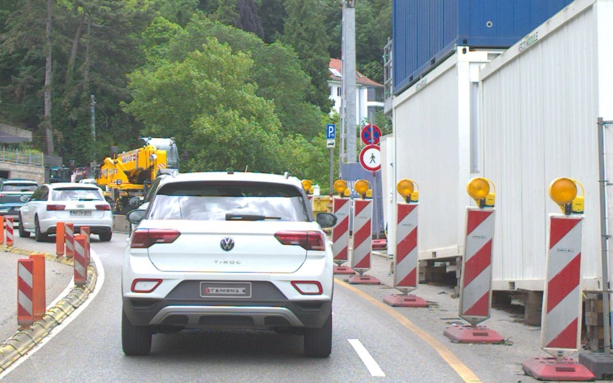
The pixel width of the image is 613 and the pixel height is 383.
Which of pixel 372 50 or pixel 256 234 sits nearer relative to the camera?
pixel 256 234

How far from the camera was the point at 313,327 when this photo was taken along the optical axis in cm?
1318

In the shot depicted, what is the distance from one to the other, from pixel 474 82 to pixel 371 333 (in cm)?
655

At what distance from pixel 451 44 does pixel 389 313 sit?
6.08 m

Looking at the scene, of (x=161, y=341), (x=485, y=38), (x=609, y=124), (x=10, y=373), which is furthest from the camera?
(x=485, y=38)

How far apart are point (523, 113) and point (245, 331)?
706cm

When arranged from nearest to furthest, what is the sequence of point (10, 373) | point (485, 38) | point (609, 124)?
point (10, 373)
point (609, 124)
point (485, 38)

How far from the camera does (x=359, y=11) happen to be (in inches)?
2039

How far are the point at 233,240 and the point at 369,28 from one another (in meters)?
39.2

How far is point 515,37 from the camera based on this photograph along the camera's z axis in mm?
22602

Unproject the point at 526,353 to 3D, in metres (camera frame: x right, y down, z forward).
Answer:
(2.01, 1.47, 15.33)

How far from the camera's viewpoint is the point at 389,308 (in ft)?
66.2

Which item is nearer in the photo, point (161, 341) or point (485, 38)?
point (161, 341)

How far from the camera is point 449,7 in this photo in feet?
80.8

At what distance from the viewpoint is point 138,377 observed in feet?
41.7

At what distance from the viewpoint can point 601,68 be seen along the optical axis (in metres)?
15.6

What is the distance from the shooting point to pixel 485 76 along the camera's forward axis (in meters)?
22.6

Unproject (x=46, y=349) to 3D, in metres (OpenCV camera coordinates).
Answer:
(-2.30, 1.38, 14.75)

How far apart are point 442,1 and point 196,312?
13.1 m

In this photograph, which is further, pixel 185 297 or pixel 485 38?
pixel 485 38

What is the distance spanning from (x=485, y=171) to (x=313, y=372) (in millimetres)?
9628

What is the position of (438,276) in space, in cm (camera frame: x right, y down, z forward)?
(198, 127, 2523)

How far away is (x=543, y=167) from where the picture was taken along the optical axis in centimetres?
1802
